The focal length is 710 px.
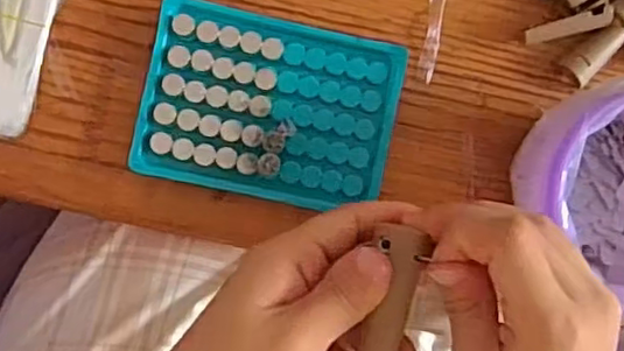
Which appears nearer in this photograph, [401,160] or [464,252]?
[464,252]

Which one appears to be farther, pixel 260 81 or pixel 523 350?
pixel 260 81

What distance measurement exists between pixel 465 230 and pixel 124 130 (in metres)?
0.209

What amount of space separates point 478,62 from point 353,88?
74 millimetres

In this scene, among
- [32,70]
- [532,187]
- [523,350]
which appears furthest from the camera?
[32,70]

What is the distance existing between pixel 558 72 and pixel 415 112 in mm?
83

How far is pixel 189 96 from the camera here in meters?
0.373

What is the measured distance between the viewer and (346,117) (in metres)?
0.386

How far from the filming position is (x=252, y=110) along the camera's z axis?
37.7 centimetres

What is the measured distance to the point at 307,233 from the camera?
0.899 feet

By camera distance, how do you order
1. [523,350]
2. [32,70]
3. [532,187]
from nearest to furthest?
[523,350]
[532,187]
[32,70]

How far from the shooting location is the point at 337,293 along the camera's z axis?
10.02 inches

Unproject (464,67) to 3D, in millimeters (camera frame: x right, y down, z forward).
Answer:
(86, -61, 398)

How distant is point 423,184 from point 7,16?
0.783 feet

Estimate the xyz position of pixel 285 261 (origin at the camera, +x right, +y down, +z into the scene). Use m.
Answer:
(-0.010, 0.032, 0.263)

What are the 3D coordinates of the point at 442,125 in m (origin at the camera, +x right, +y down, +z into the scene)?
(0.074, -0.028, 0.400)

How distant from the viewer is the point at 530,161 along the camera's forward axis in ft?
1.133

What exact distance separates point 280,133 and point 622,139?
18.2cm

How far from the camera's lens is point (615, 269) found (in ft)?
1.223

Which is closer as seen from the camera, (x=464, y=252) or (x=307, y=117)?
(x=464, y=252)

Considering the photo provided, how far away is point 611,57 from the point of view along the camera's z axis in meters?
0.399

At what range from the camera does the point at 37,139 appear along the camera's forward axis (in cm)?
37.9

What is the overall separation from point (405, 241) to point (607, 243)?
0.162 meters
